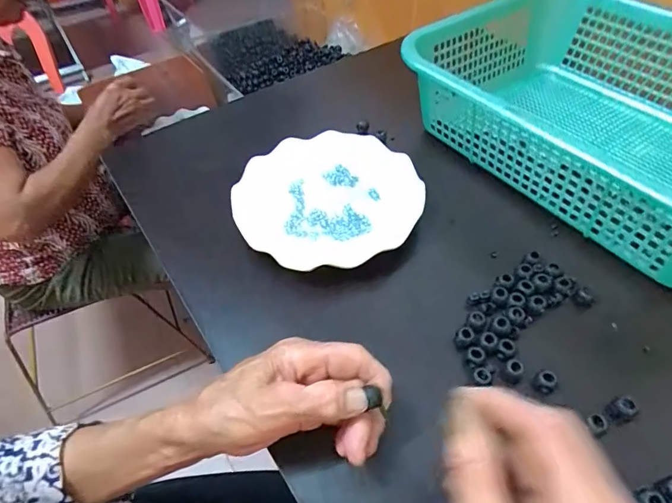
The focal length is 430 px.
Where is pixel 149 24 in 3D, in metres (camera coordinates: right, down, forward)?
(-0.832, -1.016, 1.914)

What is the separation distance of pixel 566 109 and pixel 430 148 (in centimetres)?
19.3

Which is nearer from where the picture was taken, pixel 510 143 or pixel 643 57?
pixel 510 143

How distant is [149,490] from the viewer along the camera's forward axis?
18.55 inches

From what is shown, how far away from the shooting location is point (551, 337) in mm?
342

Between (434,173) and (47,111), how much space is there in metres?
0.65

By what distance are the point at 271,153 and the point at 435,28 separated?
22.9 cm

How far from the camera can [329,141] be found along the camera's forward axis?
0.47 metres

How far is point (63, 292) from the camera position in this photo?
788 millimetres

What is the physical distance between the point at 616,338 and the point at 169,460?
0.35m

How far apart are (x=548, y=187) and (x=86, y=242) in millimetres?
766

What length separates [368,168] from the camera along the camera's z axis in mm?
453

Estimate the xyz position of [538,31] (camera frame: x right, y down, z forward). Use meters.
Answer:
(0.261, -0.284, 0.550)

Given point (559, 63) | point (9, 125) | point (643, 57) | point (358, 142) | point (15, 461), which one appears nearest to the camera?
point (15, 461)

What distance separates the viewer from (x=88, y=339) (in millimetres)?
1044

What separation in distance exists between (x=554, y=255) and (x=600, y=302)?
5.2 centimetres

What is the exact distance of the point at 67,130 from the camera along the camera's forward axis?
2.462 ft

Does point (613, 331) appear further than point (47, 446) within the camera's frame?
Yes

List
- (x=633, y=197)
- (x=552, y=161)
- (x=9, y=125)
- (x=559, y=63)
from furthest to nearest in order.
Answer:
1. (x=9, y=125)
2. (x=559, y=63)
3. (x=552, y=161)
4. (x=633, y=197)

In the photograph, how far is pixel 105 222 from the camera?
81.9 cm

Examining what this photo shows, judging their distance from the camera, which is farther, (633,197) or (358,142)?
(358,142)

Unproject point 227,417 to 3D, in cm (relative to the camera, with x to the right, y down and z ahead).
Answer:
(-6.5, 9.9, 25.4)

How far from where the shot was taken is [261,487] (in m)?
0.48
